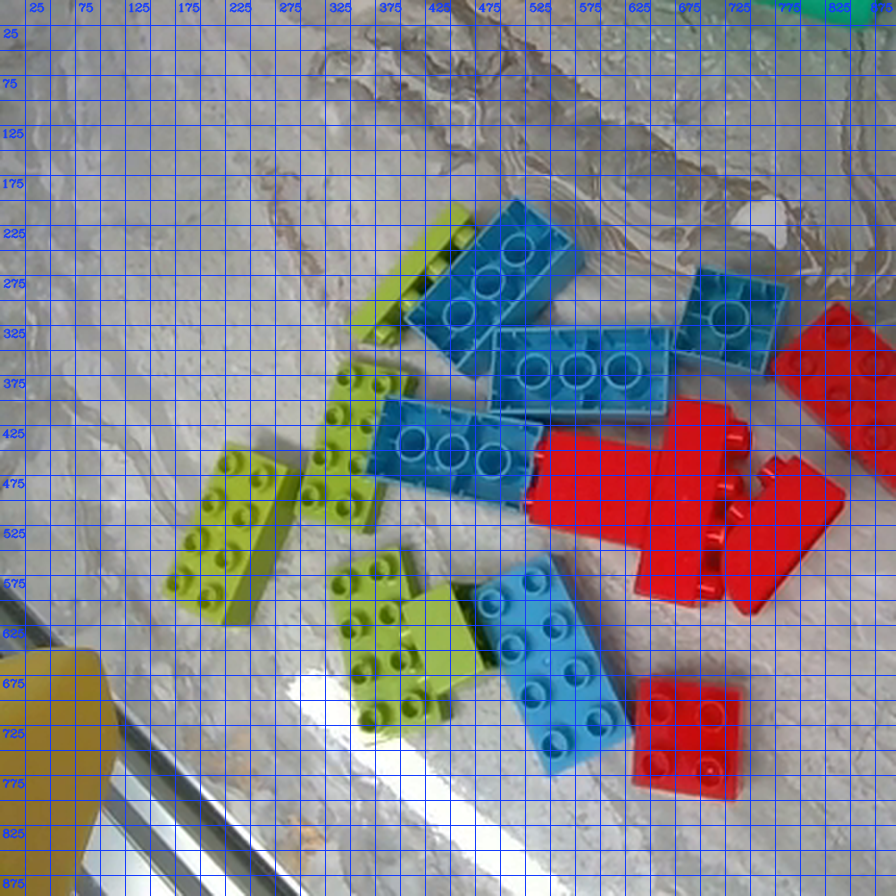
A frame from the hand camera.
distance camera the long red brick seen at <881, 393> Roughly 11.2 inches.
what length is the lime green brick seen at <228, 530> Roughly 2.5 inches.
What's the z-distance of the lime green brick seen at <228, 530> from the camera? Roughly 13.7 inches.
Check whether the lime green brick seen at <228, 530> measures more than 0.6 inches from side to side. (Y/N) Y.
